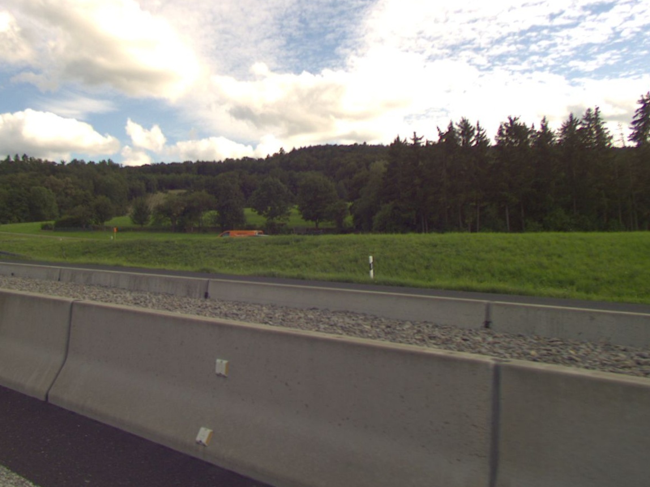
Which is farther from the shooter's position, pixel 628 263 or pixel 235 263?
pixel 235 263

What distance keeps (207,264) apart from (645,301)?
1985 cm

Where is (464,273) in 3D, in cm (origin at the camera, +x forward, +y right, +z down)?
(2297, 527, 111)

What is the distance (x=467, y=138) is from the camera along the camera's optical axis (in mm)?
77620

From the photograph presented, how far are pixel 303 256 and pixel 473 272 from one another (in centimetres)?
879

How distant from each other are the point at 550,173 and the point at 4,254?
73731 millimetres

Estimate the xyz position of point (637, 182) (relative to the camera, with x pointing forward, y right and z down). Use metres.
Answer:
(79.91, 40.06, -7.85)

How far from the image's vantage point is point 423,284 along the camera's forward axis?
19.3 m

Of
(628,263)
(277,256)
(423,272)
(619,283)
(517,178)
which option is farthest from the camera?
(517,178)

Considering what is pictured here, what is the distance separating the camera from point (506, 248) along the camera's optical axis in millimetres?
25192

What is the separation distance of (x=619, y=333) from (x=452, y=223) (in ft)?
245

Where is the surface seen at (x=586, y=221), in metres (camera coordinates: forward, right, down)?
(76.90, 32.53, -2.84)

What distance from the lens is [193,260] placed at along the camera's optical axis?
3106cm

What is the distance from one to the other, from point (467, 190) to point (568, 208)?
45.9ft

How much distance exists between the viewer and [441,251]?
2581 cm

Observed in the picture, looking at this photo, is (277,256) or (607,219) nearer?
(277,256)

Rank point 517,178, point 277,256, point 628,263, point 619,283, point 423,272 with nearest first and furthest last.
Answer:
point 619,283 → point 628,263 → point 423,272 → point 277,256 → point 517,178

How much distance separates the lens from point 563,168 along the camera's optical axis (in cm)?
7938

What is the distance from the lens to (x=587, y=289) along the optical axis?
1972 centimetres

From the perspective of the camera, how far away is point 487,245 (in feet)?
85.3

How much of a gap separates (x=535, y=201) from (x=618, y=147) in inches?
523

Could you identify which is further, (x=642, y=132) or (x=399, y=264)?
(x=642, y=132)

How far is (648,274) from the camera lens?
19.9 metres
